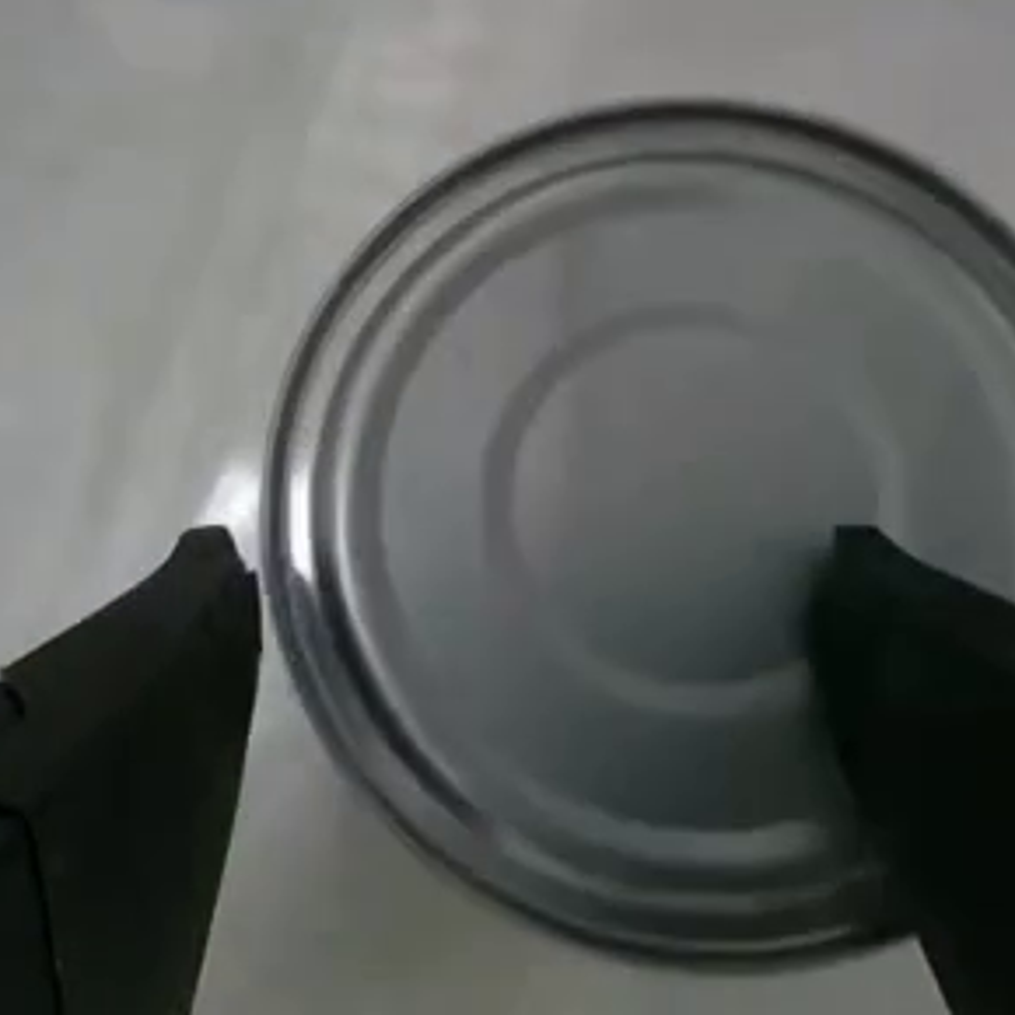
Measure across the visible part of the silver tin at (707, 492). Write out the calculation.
True span ≈ 8.4 cm
Opposite edges: (418, 841), (957, 192)
Apparent span = sqrt((957 - 418)^2 + (841 - 192)^2) = 844 px
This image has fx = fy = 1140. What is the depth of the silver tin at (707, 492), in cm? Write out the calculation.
Depth = focal length * true span / apparent span = 1140 * 8.4 / 844 = 11.3 cm
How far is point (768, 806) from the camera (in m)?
0.105
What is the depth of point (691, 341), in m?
0.114
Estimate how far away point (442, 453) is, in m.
0.113
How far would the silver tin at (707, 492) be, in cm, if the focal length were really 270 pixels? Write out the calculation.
Depth = focal length * true span / apparent span = 270 * 8.4 / 844 = 2.7 cm
